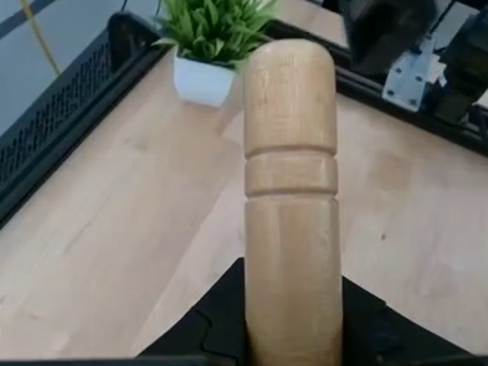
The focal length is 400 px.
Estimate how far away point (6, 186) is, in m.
0.370
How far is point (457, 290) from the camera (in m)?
0.408
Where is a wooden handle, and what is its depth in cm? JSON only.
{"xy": [294, 281], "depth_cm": 5.9}
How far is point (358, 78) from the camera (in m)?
0.544
